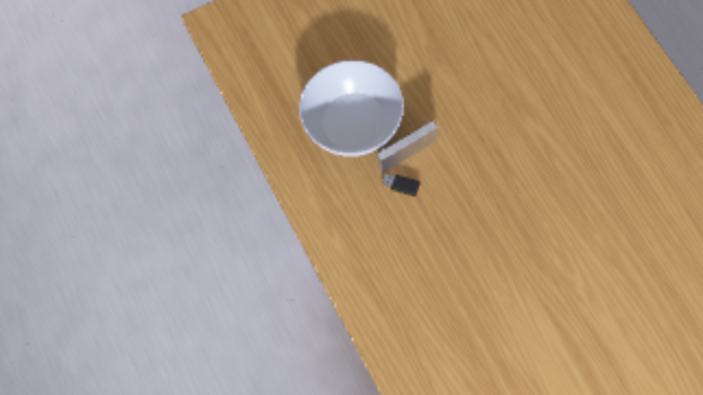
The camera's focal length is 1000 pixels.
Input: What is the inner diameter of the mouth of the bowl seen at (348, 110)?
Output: ~118 millimeters
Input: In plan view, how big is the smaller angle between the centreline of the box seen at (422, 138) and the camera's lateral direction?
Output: ~32°
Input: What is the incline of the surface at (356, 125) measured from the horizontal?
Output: ~0°
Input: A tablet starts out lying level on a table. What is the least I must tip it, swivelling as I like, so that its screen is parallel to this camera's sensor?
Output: ~23°
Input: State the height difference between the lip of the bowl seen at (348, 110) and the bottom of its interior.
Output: ~37 millimeters
